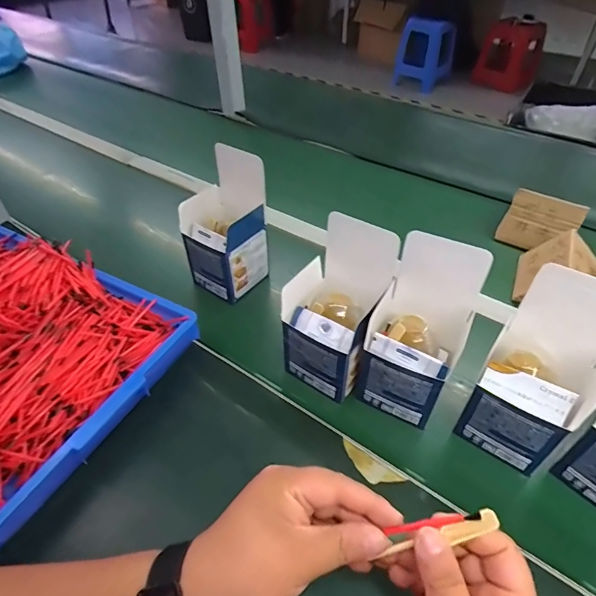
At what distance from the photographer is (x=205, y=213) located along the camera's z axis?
57.3 centimetres

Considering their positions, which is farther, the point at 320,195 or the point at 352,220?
the point at 320,195

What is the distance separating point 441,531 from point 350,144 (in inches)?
41.81

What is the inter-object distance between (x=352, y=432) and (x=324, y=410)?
1.56 inches

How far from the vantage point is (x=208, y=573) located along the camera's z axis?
25.2 centimetres

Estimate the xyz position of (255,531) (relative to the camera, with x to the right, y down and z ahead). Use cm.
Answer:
(-2.7, 14.9, 26.2)

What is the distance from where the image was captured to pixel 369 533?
267 mm

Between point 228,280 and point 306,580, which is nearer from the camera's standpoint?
point 306,580

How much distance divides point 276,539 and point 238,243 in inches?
13.97

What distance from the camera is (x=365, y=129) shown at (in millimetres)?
1126

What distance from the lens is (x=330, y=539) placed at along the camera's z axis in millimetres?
263

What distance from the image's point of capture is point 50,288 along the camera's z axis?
47.0 centimetres

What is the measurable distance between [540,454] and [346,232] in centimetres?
27.7

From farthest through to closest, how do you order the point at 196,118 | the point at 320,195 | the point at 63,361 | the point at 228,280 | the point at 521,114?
the point at 521,114, the point at 196,118, the point at 320,195, the point at 228,280, the point at 63,361

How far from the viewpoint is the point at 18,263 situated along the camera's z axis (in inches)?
19.49

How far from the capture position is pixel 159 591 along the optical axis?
243 millimetres

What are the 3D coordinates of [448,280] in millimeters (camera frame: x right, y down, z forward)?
(149, -17, 408)

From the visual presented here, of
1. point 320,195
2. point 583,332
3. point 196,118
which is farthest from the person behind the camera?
point 196,118

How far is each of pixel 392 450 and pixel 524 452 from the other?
0.430 ft

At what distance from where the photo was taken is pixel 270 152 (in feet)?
3.75

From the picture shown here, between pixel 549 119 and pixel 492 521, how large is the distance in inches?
100.69

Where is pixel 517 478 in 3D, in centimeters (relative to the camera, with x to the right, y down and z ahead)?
(21.9, 18.0, 41.1)

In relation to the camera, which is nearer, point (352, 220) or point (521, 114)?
point (352, 220)
